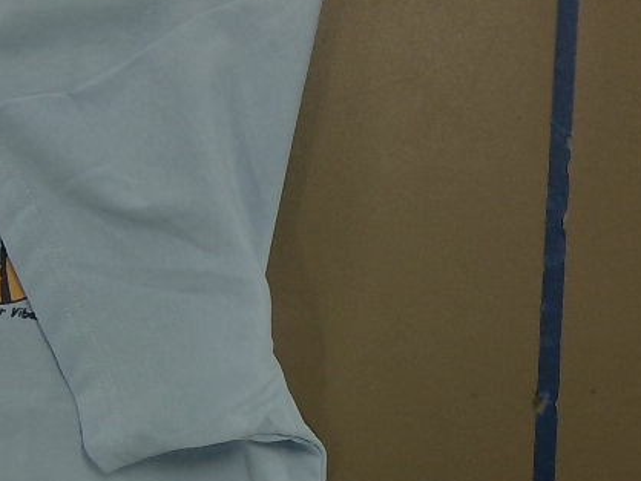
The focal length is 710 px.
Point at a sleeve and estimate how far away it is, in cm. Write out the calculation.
Position in the image: (131, 187)
Edge pixels: (140, 51), (300, 443)
Size in the image = sqrt((300 - 140)^2 + (443 - 51)^2) = 423 px
Physical size ≈ 20.2 cm
Distance from the camera = focal length * physical size / size in the image = 710 * 20.2 / 423 = 33.9 cm
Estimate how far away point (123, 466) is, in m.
0.332
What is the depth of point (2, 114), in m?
0.340
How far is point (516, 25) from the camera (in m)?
0.336
